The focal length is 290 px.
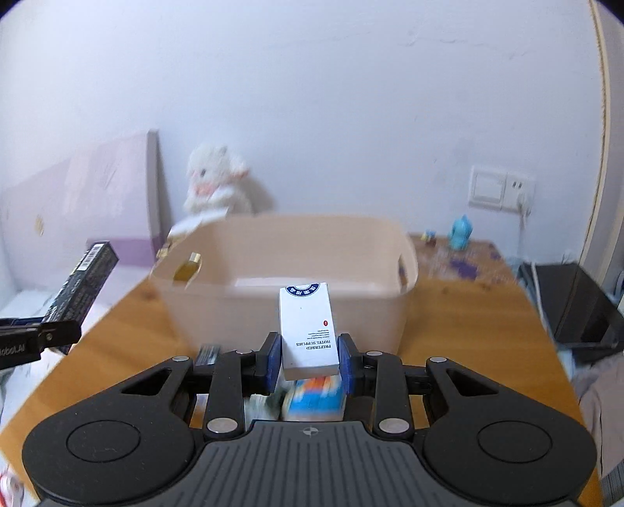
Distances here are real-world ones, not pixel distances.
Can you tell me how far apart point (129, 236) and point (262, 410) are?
0.722 meters

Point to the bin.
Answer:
[289,281]

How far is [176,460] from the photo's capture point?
1.68 inches

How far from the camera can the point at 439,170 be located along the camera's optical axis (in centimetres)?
57.9

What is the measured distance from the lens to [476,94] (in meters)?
0.468

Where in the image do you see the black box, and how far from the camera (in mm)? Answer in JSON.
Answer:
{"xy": [80, 286], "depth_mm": 181}

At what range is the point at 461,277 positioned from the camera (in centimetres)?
49.2

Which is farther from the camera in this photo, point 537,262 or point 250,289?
point 537,262

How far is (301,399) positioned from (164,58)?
846 mm

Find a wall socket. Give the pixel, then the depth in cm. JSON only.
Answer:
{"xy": [501, 189], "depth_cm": 55.4}

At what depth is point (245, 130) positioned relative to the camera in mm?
625

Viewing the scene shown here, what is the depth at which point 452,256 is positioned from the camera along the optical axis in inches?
22.22

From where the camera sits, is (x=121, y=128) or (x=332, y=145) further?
(x=121, y=128)

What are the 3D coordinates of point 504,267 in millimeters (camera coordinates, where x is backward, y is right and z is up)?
(-515, 403, 13)

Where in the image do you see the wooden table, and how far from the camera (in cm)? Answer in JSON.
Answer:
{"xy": [468, 311], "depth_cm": 40.6}

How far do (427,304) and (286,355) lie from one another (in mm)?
351

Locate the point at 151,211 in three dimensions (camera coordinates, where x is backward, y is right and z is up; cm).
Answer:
(-69.8, -44.2, 16.9)

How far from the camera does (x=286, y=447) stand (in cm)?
5.1

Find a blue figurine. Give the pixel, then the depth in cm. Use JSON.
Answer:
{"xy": [460, 232], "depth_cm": 57.0}

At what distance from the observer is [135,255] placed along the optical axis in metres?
0.744

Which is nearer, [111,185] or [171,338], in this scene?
[171,338]

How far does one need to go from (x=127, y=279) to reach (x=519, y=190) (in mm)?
1126
